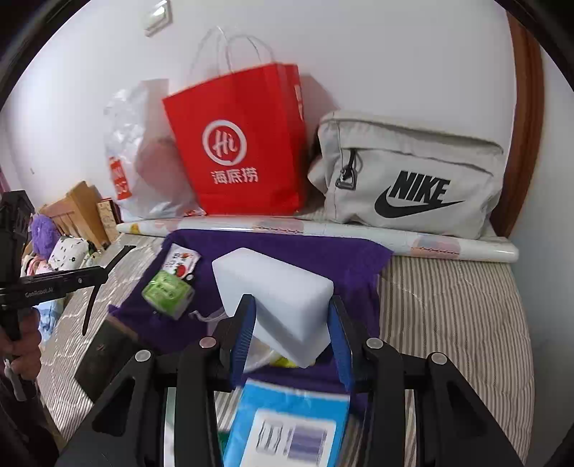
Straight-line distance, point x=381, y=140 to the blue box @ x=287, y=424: 350 mm.
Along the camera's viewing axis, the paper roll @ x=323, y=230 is 320 mm out.
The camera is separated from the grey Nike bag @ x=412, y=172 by 267 mm.
